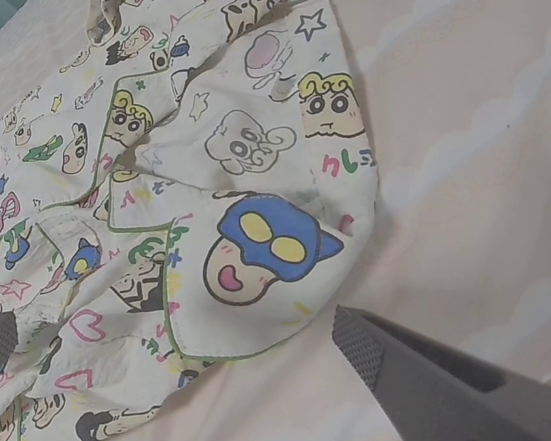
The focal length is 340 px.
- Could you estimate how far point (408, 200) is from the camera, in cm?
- 15.3 centimeters
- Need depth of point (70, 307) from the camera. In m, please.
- 0.168 meters
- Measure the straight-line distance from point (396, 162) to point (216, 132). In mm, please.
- 92 millimeters
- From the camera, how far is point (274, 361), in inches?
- 5.9 inches
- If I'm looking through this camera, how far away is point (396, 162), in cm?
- 16.0 centimeters
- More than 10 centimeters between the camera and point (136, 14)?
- yes
